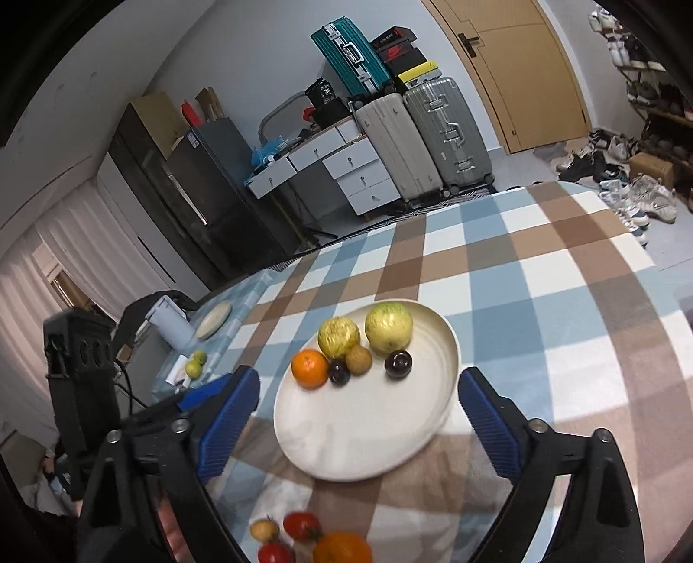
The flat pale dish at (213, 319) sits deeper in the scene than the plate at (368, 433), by 72.3cm.
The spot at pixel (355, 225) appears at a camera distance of 213.0cm.
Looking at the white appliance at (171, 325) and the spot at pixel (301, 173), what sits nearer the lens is the white appliance at (171, 325).
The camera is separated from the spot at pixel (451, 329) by 22.1cm.
